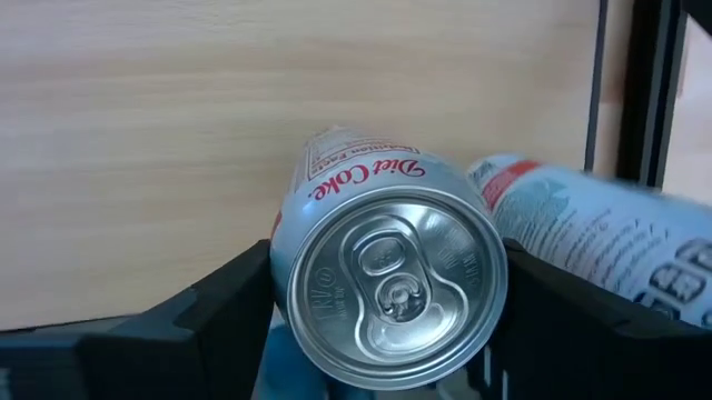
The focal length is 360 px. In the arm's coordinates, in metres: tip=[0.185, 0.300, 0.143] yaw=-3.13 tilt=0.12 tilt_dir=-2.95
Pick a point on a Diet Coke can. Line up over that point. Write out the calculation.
Diet Coke can: at (384, 279)
Where the gripper would land: (387, 261)
Error right in the picture ~ -0.006 m
Error up in the picture ~ 0.008 m, ignoring height (the point only appears below the landing spot because of the viewpoint)
Picture right, in the arm's axes = (cos(yaw), sin(yaw)) = (cos(-3.13), sin(-3.13)) = (-1.000, -0.012)
Picture up, in the arm's axes = (-sin(yaw), cos(yaw)) = (0.012, -1.000)
Move = error right * picture right + error up * picture up = -0.006 * (-1.000, -0.012) + 0.008 * (0.012, -1.000) = (0.006, -0.008) m
New position = tip + move = (0.185, 0.300) + (0.006, -0.008) = (0.191, 0.292) m
Distance to move = sqrt(0.006**2 + (-0.008)**2) = 0.010 m
Lined up before the move (within 0.02 m)? 0.010 < 0.02, so yes
